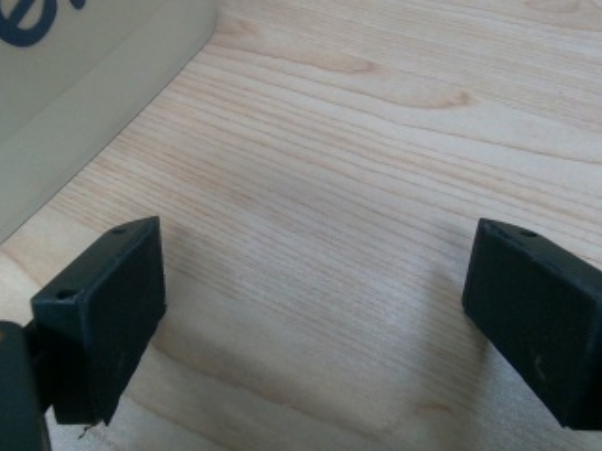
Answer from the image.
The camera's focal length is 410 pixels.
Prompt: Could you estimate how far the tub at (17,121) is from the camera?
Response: about 9.2 cm

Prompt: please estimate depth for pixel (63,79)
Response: about 9.8 cm

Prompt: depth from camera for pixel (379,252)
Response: about 11.0 cm

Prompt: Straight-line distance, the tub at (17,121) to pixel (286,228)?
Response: about 7.1 cm

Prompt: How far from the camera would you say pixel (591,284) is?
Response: about 6.6 cm

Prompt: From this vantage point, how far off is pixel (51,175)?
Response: about 10.9 cm

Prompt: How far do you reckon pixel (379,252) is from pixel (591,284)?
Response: about 5.1 cm

